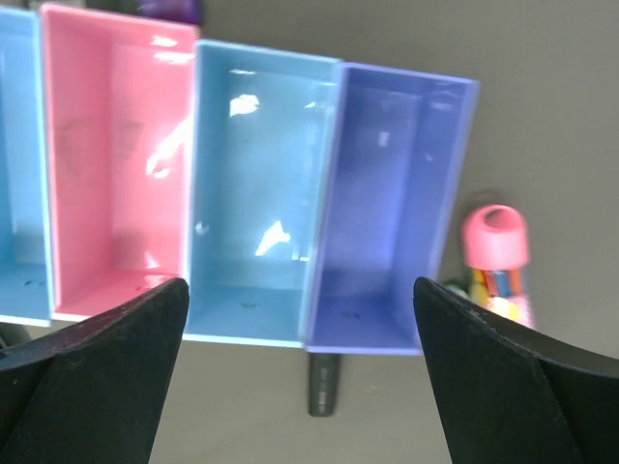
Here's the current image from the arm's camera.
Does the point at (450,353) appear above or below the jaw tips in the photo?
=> In the photo, the point at (450,353) is below the jaw tips.
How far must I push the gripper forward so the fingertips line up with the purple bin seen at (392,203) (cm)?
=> I'd say 12.3 centimetres.
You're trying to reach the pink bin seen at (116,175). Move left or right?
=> I'd say left.
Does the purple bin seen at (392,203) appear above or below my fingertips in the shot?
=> In the shot, the purple bin seen at (392,203) is above the fingertips.
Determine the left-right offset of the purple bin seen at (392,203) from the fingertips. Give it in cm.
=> It's 6.7 centimetres right.
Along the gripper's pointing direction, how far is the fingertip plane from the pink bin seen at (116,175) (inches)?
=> Still 5.0 inches.
